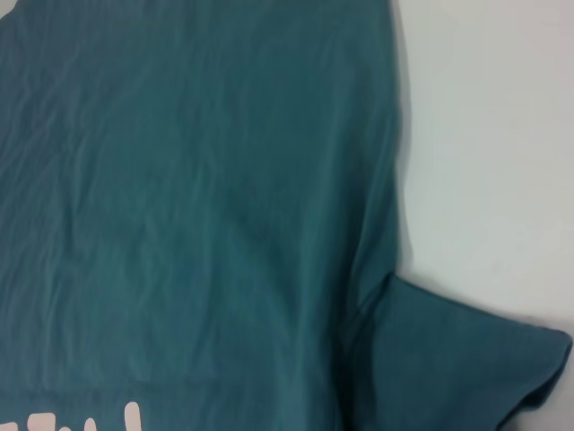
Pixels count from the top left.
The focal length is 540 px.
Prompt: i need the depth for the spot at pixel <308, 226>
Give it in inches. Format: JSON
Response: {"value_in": 11.0}

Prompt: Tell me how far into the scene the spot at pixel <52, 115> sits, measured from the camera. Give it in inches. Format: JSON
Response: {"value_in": 19.0}

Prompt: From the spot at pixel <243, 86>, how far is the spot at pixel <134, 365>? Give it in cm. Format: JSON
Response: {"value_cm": 18.3}

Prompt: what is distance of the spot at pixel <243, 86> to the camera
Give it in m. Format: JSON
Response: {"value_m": 0.351}

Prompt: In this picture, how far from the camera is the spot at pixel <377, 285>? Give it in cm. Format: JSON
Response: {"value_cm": 24.5}

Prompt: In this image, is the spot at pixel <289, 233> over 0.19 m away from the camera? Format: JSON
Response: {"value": true}

